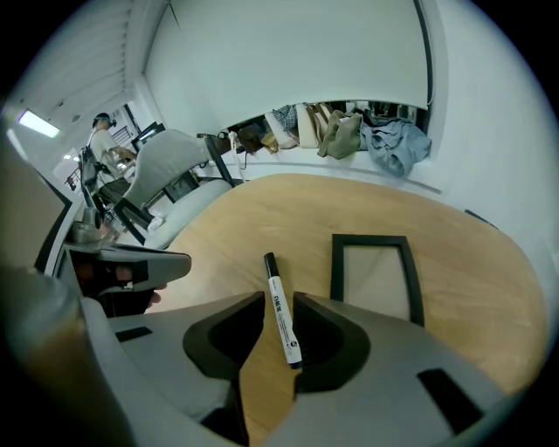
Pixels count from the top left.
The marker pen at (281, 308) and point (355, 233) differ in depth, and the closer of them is the marker pen at (281, 308).
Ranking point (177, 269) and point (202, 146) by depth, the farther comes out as point (202, 146).
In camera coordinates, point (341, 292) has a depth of 13 centimeters.
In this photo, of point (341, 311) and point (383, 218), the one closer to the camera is point (341, 311).
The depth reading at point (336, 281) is 14 centimeters.
